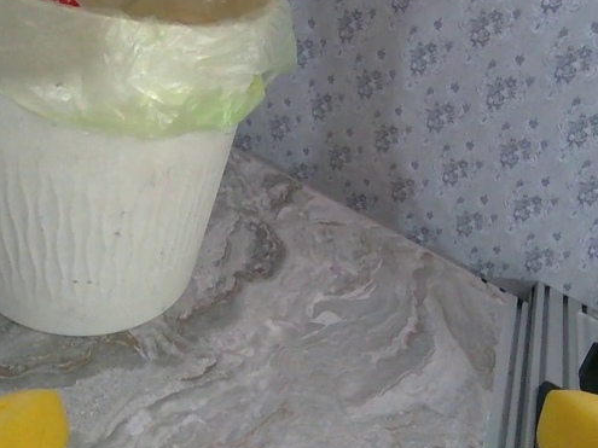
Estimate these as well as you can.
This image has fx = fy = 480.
**Question:** 1.4 meters — is point (x=550, y=98) closer than that to the camera? Yes or no?
**Answer:** yes

**Question:** What's the camera depth reading for point (x=213, y=152)? Measure in meters. Roughly is fine.
**Answer:** 0.37 meters

**Question:** In three-dimensional space, how far apart are the pale green liner bag at (x=144, y=81) and point (x=191, y=60)? Measure in meters. Roughly is fine.
**Answer:** 0.03 meters

